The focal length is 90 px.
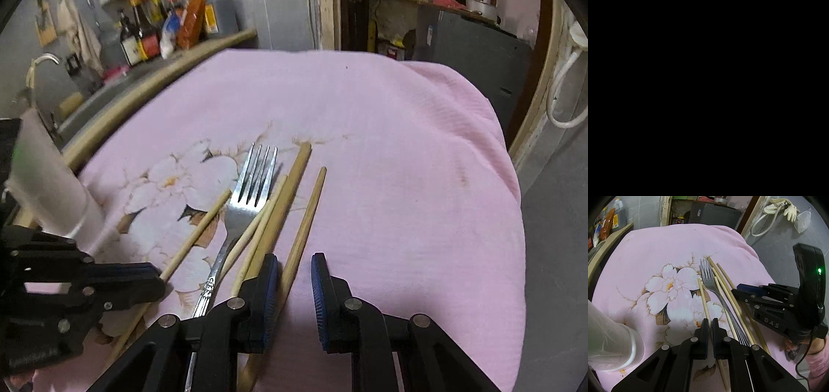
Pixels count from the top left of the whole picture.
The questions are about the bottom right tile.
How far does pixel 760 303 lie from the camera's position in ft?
0.360

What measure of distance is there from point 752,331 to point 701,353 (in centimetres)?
10.8

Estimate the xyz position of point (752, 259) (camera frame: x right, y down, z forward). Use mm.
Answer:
(133, -118, 248)

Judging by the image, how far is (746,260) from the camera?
0.782 ft

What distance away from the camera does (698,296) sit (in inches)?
5.64

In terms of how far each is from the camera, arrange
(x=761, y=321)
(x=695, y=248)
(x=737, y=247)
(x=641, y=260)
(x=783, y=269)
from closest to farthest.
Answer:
(x=761, y=321), (x=641, y=260), (x=695, y=248), (x=737, y=247), (x=783, y=269)

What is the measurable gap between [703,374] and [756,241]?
1034 millimetres

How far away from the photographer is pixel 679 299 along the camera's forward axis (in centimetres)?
13.1

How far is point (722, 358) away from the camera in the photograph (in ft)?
0.214

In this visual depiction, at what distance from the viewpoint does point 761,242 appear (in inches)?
26.27

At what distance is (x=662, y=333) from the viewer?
10.0 cm

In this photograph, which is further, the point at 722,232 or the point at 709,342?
the point at 722,232

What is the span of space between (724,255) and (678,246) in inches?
4.68

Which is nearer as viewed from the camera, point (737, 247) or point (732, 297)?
point (732, 297)

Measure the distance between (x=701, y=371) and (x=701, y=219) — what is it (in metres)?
1.132

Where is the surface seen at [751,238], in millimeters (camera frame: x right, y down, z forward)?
(420, -586, 710)

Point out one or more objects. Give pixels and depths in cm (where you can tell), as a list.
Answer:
- chopstick (703, 298): 14.4 cm
- pink cloth (656, 249): 17.3 cm
- white cup (610, 341)

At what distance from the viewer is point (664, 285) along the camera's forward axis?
0.135m
